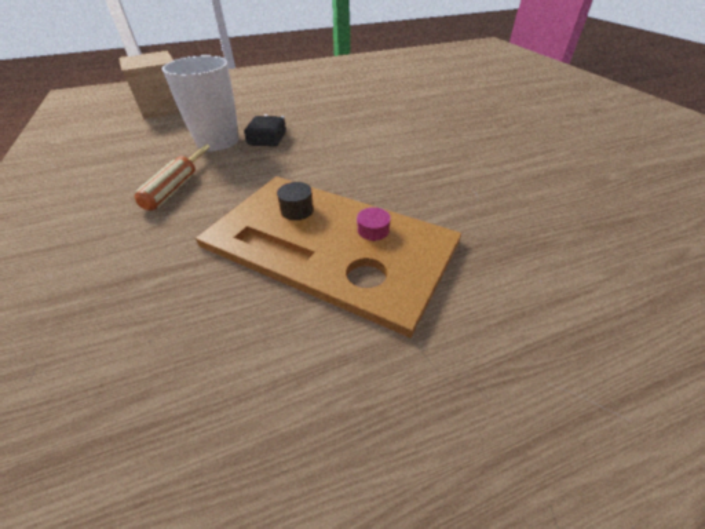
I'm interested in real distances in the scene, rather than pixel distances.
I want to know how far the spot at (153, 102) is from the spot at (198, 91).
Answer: 14 cm
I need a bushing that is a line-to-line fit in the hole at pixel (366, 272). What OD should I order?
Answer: 3 cm
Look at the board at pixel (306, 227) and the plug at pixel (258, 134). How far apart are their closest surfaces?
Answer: 7 cm
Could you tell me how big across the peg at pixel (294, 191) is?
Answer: 3 cm
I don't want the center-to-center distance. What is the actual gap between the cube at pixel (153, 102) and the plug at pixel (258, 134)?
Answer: 11 cm
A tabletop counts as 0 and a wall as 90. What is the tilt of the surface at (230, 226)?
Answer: 1°
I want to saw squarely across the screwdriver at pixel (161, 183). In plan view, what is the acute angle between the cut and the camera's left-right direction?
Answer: 14°
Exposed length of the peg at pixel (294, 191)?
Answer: 2 cm
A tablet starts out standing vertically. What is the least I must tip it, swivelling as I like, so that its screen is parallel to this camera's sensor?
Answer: 45°
